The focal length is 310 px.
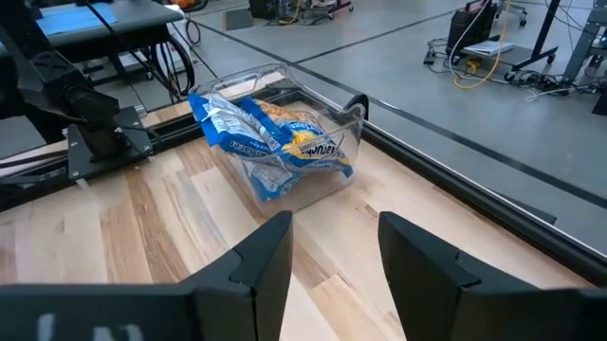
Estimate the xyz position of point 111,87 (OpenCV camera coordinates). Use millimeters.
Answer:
(-1804, -807, 2838)

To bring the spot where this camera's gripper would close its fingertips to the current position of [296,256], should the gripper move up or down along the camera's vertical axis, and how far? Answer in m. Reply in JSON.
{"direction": "down", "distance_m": 0.071}

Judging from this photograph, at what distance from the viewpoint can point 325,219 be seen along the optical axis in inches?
14.97

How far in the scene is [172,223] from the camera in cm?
39.4

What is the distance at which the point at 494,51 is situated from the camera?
2.549m

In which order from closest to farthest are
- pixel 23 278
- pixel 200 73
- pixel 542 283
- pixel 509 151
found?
pixel 542 283
pixel 23 278
pixel 509 151
pixel 200 73

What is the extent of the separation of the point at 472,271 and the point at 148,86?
10.526 feet

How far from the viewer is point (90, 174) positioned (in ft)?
1.496

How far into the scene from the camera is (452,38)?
2.742m

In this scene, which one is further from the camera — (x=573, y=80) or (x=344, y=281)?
(x=573, y=80)

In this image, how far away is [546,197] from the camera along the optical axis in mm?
1509

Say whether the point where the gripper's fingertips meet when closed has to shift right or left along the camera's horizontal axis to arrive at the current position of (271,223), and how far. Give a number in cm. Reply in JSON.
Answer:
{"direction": "left", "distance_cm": 2.1}

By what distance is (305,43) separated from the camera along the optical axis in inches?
147.51

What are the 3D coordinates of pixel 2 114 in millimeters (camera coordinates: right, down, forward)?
(-645, -129, 651)

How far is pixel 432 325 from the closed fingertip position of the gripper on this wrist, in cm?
4.6

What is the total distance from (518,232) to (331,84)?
8.367 feet

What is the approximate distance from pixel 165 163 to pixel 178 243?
18.4 centimetres

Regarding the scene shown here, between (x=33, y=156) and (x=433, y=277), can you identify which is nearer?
(x=433, y=277)

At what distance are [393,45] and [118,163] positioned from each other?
3.530 metres

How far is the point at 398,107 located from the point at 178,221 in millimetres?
2196

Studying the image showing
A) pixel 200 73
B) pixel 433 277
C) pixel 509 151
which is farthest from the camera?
pixel 200 73

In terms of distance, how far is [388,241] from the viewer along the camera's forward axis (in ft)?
0.305

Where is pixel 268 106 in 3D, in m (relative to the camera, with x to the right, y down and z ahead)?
(-0.044, -0.080, 0.365)

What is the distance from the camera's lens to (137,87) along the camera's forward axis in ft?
9.166

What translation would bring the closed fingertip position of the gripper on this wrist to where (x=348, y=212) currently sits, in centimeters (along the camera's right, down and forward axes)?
(4.2, 2.9, 27.7)

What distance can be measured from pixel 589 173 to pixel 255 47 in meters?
3.391

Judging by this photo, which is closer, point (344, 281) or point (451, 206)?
point (344, 281)
